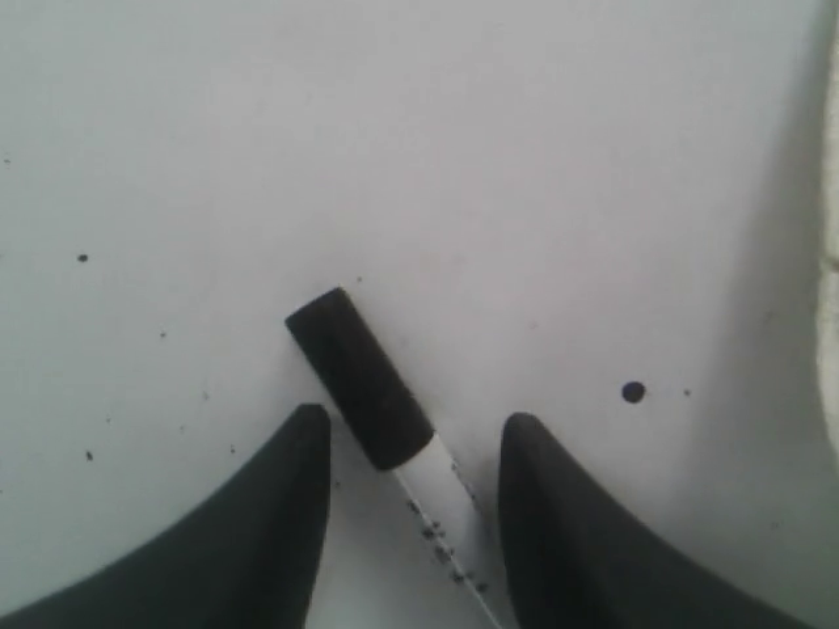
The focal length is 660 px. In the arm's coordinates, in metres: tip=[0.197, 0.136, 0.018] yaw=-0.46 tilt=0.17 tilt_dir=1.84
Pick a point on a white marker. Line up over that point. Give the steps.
White marker: at (433, 505)
Spot straight below the gripper: (415, 462)
Error right in the image: about 0.004 m
Error up in the image: about -0.008 m
Image right, in the arm's axes = (cos(yaw), sin(yaw)) = (cos(-0.46), sin(-0.46)) = (0.896, -0.444)
Image up, in the arm's axes = (-sin(yaw), cos(yaw)) = (0.444, 0.896)
Move = error right * image right + error up * image up = 0.004 * (0.896, -0.444) + (-0.008) * (0.444, 0.896) = (0.000, -0.009) m
Goal = tip + move = (0.197, 0.136) + (0.000, -0.009) = (0.197, 0.127) m
Distance to move = sqrt(0.000^2 + (-0.009)^2) = 0.009 m
Lined up before moving (within 0.02 m)? 0.009 < 0.02, so yes
